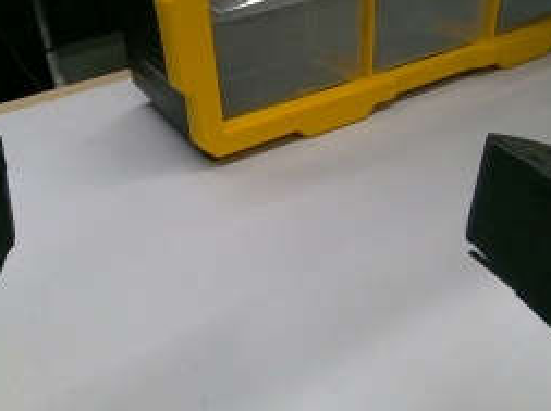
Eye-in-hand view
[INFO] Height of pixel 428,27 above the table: 52 mm
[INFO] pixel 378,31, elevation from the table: 60 mm
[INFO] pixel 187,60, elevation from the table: 77 mm
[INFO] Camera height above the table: 156 mm
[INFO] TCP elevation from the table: 101 mm
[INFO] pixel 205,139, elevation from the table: 25 mm
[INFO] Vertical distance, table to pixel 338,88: 28 mm
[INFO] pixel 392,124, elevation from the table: 0 mm
